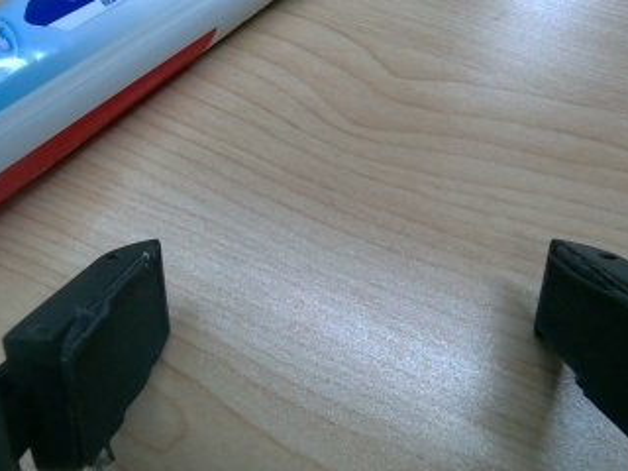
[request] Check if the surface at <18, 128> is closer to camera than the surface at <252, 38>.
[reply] yes
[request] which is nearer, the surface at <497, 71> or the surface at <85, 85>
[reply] surface at <85, 85>
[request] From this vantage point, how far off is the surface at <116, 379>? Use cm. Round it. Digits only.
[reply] 7
